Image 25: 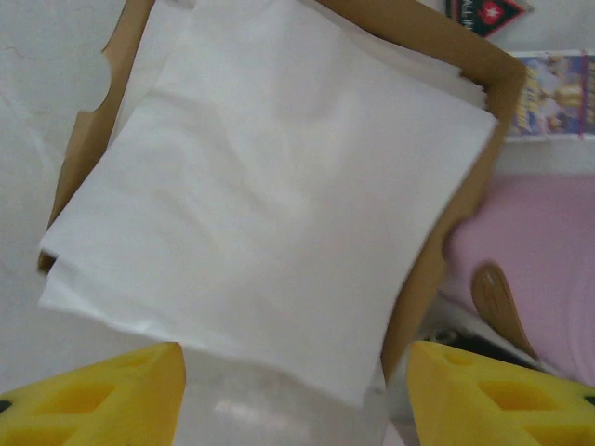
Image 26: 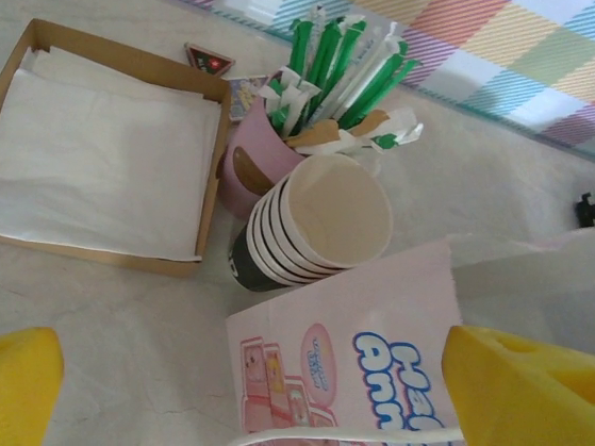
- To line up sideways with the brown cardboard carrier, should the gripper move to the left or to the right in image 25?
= right
